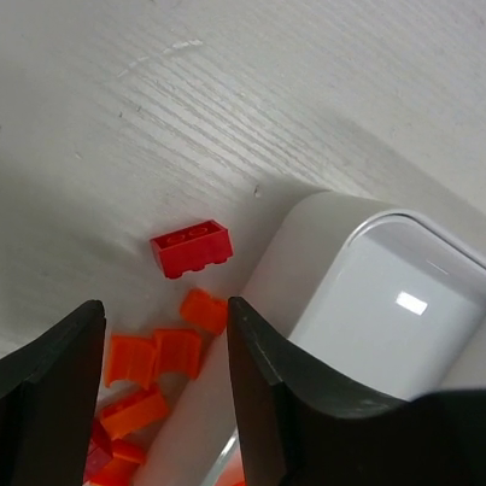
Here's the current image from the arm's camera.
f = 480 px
In the gripper's forward direction, the gap from the tips to the red brick seen at 192,247 measures 2.2 centimetres.
The TCP must translate sideways to align with the red brick seen at 192,247, by 0.9 centimetres to the right.
